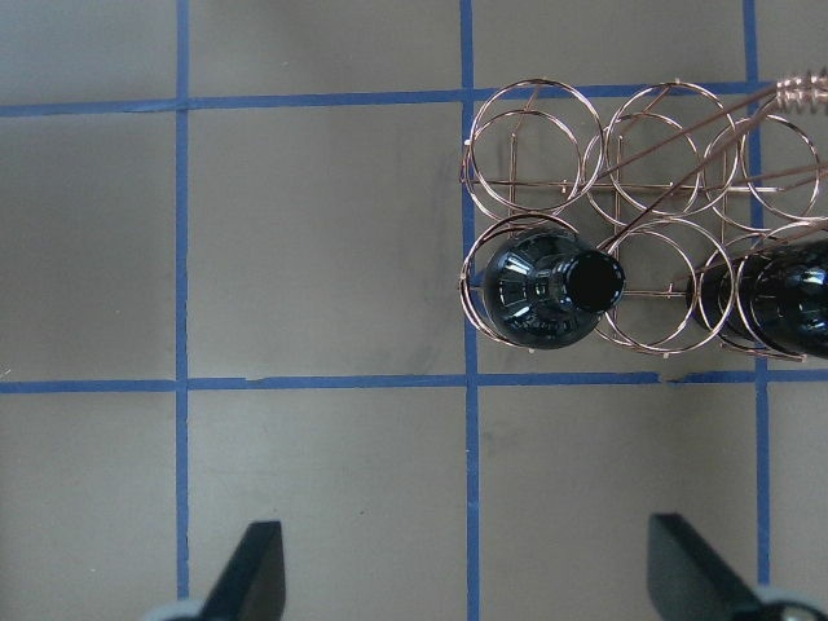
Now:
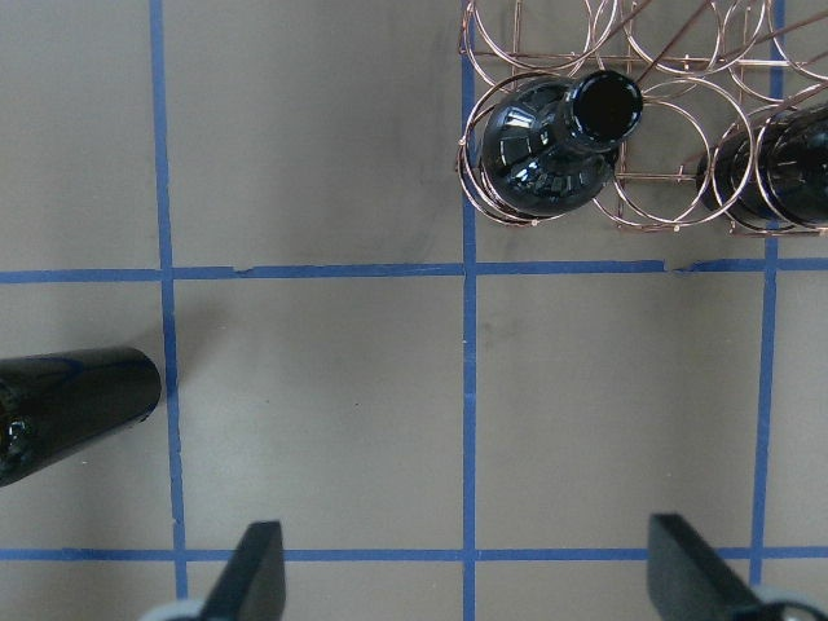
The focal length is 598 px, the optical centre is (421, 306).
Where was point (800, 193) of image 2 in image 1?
[778, 326]
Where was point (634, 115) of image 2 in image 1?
[617, 294]
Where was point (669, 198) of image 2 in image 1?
[660, 313]
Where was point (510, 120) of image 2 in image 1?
[509, 265]
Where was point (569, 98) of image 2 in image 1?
[561, 270]
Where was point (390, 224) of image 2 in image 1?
[395, 337]
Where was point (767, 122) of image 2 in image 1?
[746, 258]
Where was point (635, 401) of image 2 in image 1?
[636, 510]
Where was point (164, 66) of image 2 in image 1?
[188, 192]
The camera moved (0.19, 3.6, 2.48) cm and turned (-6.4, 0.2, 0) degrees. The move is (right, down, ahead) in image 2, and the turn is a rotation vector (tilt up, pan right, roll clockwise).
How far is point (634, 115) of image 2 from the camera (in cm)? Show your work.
In image 1: (617, 294)
Lens distortion: small
Without the rotation = (617, 294) rotated by (6.4, -0.2, 0) degrees = (616, 227)
Shift in y = 227 - 115 = 112 px
Pixels from centre = 227 - 306 = -79 px
Depth = (focal length * move down - pixels from centre * move ahead) / shift = (598 * 3.6 - (-79) * 2.48) / 112 = (2152.8 - (-195.92)) / 112 = 2348.72 / 112 = 21.0 cm
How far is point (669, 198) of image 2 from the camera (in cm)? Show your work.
In image 1: (660, 313)
Lens distortion: small
Without the rotation = (660, 313) rotated by (6.4, -0.2, 0) degrees = (659, 246)
Shift in y = 246 - 198 = 48 px
Pixels from centre = 246 - 306 = -60 px
Depth = (focal length * move down - pixels from centre * move ahead) / shift = (598 * 3.6 - (-60) * 2.48) / 48 = (2152.8 - (-148.8)) / 48 = 2301.6 / 48 = 47.9 cm
